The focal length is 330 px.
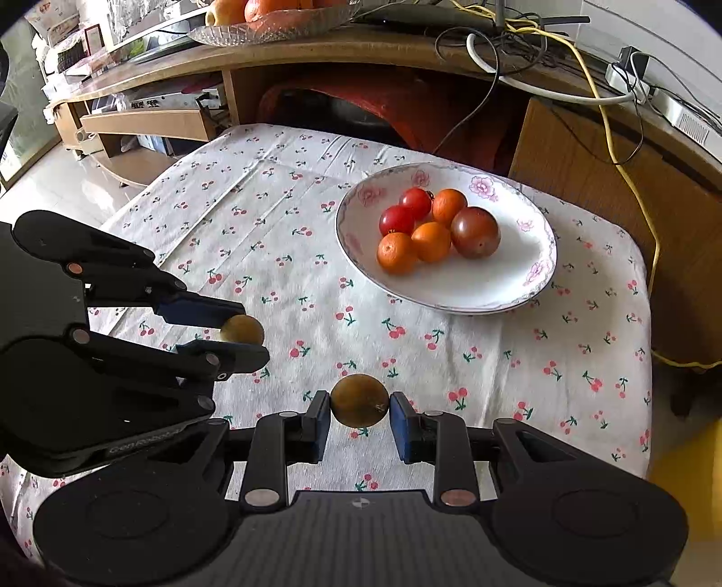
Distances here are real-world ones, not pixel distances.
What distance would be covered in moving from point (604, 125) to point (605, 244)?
127 millimetres

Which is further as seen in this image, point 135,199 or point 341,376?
point 135,199

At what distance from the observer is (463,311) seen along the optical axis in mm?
204

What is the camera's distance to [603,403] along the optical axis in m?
0.192

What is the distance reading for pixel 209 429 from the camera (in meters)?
0.082

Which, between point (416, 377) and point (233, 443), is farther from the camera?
point (416, 377)

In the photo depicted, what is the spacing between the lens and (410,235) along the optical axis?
0.268 metres

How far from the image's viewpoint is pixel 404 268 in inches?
9.59

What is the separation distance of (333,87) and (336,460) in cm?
46.0

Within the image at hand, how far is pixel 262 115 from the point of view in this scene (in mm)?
443

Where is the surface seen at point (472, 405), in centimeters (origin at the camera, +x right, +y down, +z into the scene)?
(7.2, 5.6, 20.4)

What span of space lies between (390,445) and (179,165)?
0.436 m

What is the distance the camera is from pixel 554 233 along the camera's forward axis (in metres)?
0.286

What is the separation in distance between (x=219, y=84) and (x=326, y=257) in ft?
1.311

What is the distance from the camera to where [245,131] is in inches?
16.33

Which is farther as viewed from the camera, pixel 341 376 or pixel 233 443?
pixel 341 376

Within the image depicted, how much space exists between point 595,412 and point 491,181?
228 mm

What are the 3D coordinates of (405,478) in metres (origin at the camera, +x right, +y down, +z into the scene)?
(0.027, 0.094, 0.181)

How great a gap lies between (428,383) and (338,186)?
0.748 feet

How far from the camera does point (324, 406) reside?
0.405 feet

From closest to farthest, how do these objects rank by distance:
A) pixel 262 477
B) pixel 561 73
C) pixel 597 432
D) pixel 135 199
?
pixel 262 477, pixel 597 432, pixel 561 73, pixel 135 199

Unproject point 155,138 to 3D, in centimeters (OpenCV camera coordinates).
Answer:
(-53.9, -47.2, 66.1)

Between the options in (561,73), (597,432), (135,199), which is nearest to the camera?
(597,432)
